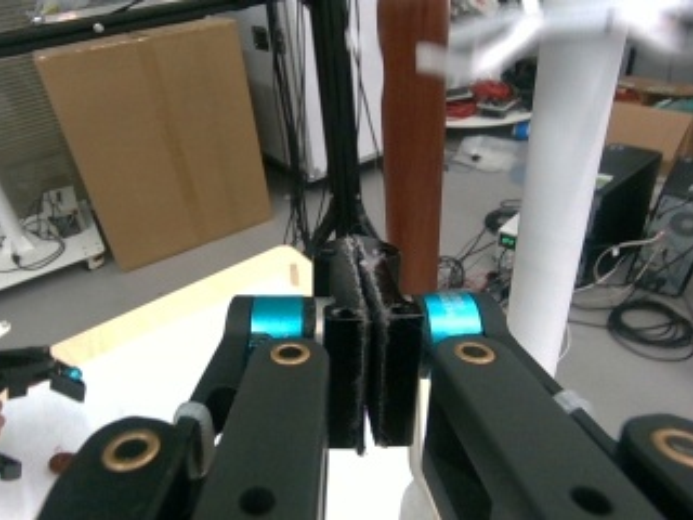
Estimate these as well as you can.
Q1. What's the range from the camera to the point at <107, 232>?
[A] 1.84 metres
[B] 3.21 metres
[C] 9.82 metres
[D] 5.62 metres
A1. [A]

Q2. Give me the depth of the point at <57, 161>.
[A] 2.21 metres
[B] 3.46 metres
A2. [A]

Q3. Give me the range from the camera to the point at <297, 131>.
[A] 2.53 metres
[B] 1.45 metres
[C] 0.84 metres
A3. [B]

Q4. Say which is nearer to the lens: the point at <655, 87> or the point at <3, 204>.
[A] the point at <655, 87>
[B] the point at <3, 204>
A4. [B]

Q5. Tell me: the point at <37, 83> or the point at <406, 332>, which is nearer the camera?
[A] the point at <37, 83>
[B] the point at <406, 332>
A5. [B]

